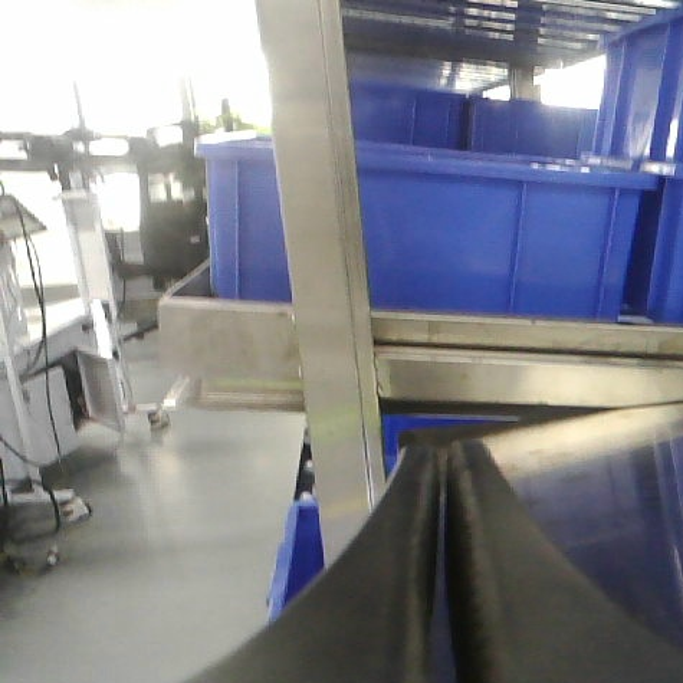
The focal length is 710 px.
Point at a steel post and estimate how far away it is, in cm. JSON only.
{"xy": [319, 258], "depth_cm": 59.1}
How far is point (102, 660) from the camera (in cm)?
154.4
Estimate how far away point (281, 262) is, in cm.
70.4
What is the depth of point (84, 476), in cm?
245.9
